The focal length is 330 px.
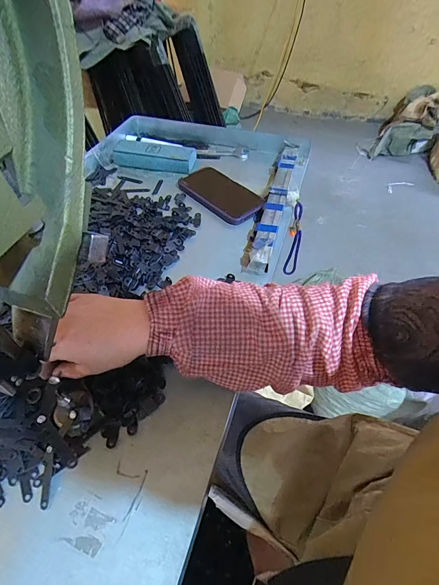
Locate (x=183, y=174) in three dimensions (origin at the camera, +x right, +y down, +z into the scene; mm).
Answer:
(-69, -227, 629)

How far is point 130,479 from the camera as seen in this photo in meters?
0.31

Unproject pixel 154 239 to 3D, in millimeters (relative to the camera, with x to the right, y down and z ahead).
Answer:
(-99, -81, 499)

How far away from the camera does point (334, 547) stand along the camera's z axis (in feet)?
1.17

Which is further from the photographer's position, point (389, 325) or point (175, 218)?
point (175, 218)

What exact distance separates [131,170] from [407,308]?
555 mm

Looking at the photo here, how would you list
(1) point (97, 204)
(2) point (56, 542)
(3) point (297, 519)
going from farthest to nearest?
(1) point (97, 204)
(3) point (297, 519)
(2) point (56, 542)

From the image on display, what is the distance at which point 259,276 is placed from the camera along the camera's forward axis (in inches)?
18.29

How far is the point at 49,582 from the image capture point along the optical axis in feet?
0.86

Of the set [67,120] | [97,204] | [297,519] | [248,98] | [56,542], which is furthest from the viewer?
[248,98]

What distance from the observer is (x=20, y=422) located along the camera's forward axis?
0.33m

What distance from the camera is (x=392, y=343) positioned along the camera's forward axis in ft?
0.94

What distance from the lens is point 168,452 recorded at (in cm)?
32.2

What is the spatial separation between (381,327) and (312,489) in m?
0.29

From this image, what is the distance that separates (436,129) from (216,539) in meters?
2.56

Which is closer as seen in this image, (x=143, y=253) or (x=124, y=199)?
(x=143, y=253)

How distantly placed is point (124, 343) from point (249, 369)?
0.12 metres

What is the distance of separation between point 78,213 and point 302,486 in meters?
0.46

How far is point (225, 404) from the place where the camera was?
34.9 centimetres

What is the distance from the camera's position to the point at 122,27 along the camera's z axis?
1150 millimetres

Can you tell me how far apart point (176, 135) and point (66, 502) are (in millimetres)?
674

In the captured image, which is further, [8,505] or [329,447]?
[329,447]

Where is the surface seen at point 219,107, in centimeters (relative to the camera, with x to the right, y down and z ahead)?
(-0.1, -95.9, 169.8)
